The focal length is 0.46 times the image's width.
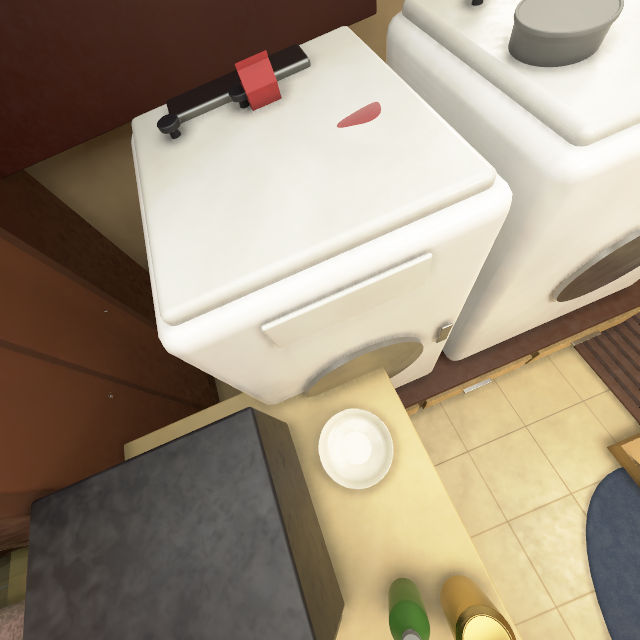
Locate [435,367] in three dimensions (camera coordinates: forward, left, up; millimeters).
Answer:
(1653, -611, -251)

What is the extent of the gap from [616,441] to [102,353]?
242.5cm

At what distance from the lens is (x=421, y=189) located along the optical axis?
56.6 cm

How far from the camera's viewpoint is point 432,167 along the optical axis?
0.58 meters

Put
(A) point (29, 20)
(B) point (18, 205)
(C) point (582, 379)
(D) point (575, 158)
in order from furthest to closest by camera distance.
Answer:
1. (C) point (582, 379)
2. (B) point (18, 205)
3. (A) point (29, 20)
4. (D) point (575, 158)

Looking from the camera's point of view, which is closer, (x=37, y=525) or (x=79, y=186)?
(x=37, y=525)

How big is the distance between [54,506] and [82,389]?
0.40m

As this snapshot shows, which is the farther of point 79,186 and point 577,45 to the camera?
point 79,186

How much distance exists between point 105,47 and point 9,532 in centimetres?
159.1

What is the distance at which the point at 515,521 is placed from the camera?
1527 mm

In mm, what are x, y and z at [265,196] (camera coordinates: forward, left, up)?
(634, 111, 251)

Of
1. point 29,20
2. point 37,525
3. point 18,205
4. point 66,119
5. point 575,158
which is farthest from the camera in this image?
point 18,205

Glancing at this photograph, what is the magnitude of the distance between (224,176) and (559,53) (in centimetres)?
71.6

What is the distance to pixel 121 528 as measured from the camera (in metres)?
0.69

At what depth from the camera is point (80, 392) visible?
103.1cm

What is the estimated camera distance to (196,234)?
62.5 cm

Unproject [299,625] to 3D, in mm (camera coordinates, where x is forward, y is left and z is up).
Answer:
(565, 37, -553)

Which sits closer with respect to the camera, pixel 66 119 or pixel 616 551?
pixel 66 119

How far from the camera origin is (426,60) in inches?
32.33

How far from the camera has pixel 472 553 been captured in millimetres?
810

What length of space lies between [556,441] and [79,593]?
2.00 metres

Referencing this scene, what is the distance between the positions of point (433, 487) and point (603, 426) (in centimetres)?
136.8

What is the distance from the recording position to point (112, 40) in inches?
44.83
